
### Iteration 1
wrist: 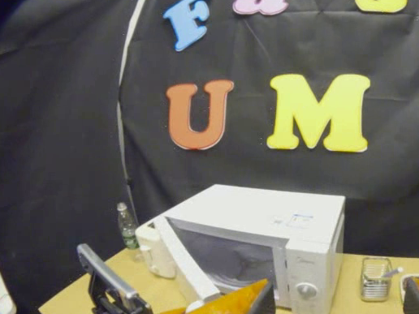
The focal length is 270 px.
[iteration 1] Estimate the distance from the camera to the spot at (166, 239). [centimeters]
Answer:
54.7 centimetres

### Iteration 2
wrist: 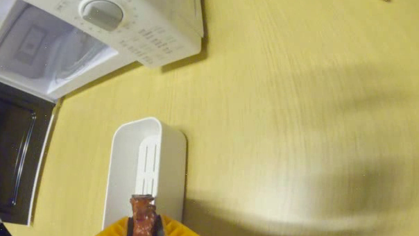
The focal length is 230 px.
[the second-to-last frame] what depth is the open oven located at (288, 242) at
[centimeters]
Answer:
44.2 centimetres

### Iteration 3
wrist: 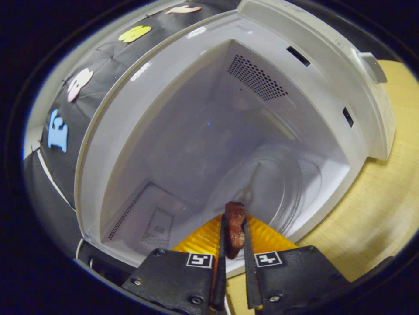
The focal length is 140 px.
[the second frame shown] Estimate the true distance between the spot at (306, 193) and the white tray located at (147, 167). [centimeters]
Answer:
16.9 centimetres
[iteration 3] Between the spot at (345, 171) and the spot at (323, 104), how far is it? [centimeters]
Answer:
10.0 centimetres
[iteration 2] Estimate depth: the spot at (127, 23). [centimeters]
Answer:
20.3 centimetres
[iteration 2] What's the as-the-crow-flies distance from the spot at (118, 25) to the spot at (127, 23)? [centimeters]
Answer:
0.9 centimetres
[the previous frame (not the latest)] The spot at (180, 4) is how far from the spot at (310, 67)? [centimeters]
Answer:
16.2 centimetres
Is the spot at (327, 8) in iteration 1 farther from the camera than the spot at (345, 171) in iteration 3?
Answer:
Yep
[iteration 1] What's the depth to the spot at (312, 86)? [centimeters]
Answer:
84.4 centimetres
